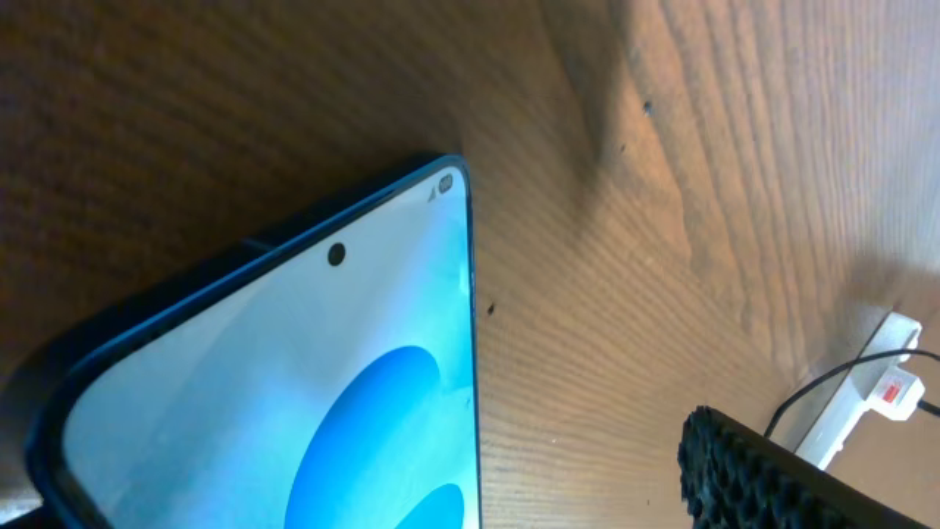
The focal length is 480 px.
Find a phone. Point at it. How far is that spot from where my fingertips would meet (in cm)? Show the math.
Where the fingertips would meet: at (469, 434), depth ~ 9.5 cm
Phone: at (262, 409), depth ~ 8.3 cm
Forward = object depth - fingertip depth = 8.3 - 9.5 = -1.2 cm
Right of the fingertips ~ -3.6 cm
Down from the fingertips ~ -0.9 cm
Total distance = sqrt(forward**2 + right**2 + down**2) = sqrt((-1.2)**2 + (-3.6)**2 + (-0.9)**2) = 3.9 cm
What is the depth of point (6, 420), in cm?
6.8
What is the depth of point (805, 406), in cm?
45.5
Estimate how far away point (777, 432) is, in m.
0.43
